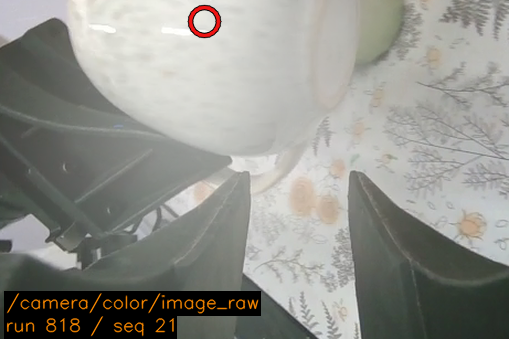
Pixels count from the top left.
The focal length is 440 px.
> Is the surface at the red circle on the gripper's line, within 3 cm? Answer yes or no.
No.
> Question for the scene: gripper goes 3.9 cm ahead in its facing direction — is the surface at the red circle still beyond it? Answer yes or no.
No.
